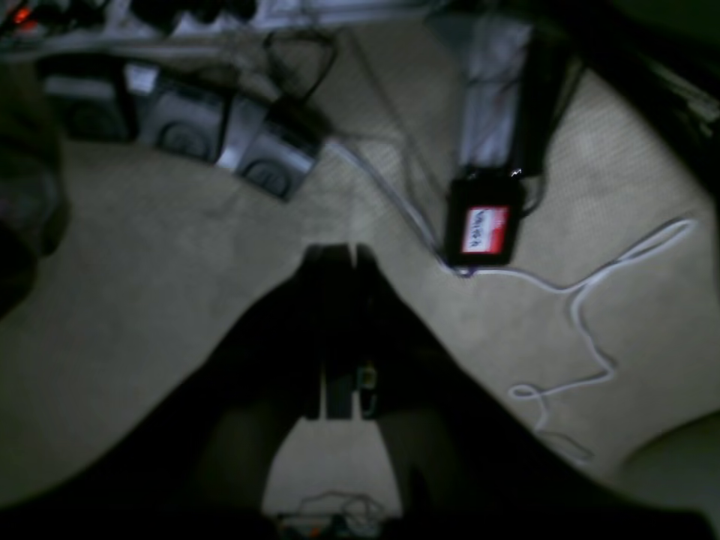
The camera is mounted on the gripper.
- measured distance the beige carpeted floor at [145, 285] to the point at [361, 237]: 41 centimetres.
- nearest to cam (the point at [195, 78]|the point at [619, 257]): The point at [195, 78].
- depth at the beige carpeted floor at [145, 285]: 74 centimetres.
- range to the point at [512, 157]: 56 centimetres.
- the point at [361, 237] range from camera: 70 centimetres.
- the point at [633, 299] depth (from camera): 79 centimetres.
